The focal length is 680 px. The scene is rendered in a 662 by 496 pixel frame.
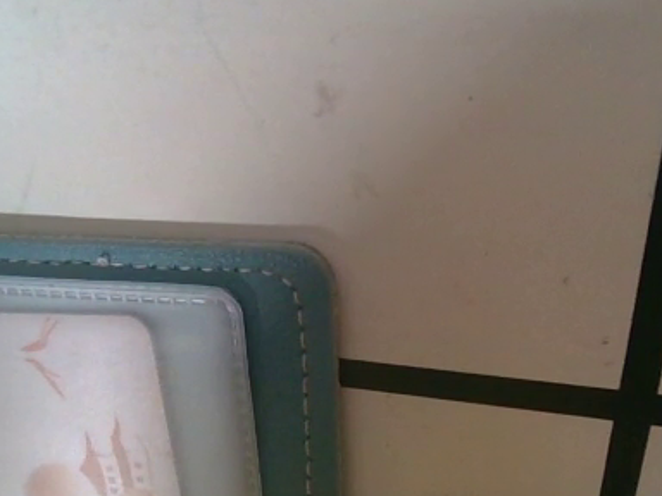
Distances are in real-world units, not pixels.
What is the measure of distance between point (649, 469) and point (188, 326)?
0.057m

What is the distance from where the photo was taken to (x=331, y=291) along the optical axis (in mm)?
79

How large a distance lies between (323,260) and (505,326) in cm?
2.2

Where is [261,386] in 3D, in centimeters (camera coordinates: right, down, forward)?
(-0.9, 1.8, 8.5)

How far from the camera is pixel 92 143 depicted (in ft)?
0.273

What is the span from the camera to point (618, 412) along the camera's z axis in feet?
0.248

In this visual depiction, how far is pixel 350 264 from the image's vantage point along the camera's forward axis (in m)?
0.079

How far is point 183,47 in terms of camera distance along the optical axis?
0.076 metres

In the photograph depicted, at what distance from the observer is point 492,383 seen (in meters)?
0.079

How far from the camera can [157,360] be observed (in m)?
0.086

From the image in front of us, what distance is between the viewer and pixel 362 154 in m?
0.075

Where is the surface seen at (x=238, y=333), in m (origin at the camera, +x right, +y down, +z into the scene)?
(-0.011, 0.010, 0.083)

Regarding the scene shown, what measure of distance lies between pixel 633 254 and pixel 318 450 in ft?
0.144

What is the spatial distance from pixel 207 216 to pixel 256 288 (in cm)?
1.0

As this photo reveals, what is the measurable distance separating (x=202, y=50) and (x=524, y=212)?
0.127 ft

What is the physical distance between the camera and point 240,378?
0.084 meters

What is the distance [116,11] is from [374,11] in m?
0.029

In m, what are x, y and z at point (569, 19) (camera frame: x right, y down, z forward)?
(0.022, -0.021, 0.066)
